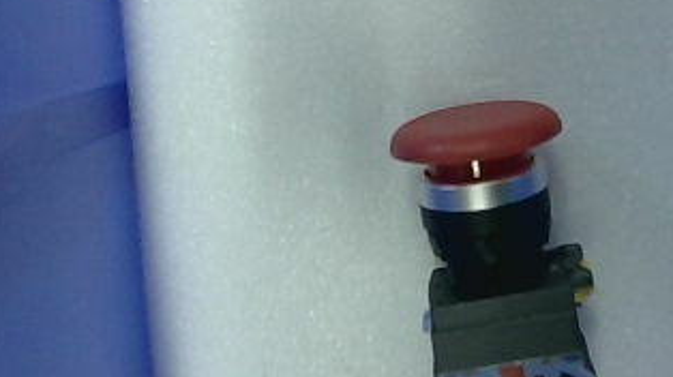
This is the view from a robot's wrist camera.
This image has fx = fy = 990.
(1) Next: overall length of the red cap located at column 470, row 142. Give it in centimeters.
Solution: 3.7
